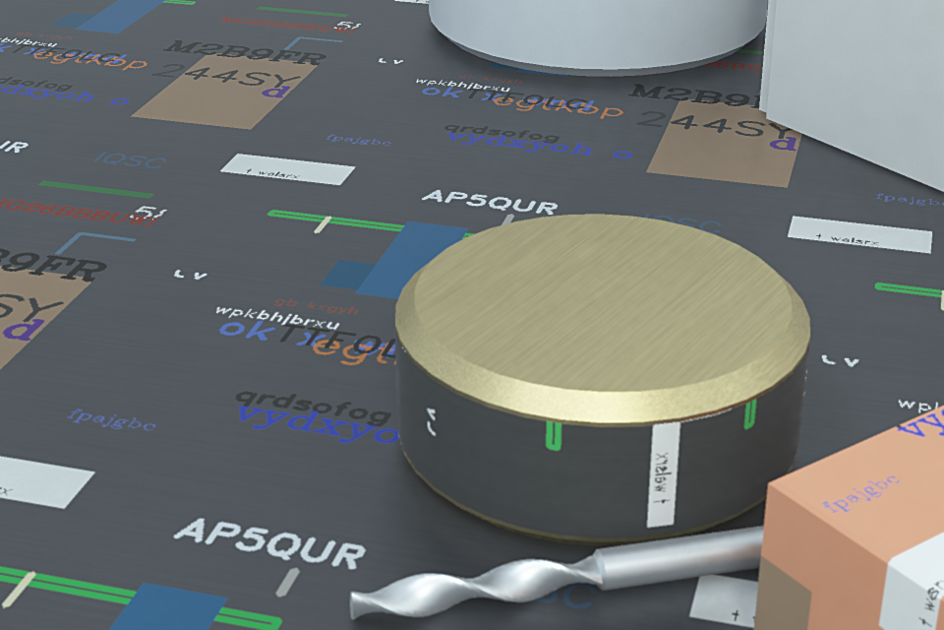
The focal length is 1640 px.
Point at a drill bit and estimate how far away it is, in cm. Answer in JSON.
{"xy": [556, 575], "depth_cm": 30.3}
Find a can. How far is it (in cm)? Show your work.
Position in the image: (600, 378)
Endpoints: (396, 380), (805, 380)
Size in pixels = 805 − 396 = 409 px
Physical size ≈ 8.1 cm
Depth = focal length × physical size / size in pixels = 1640 × 8.1 / 409 = 32.5 cm
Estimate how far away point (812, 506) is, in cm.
26.8
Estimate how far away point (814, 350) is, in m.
0.39
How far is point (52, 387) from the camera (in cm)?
37.3
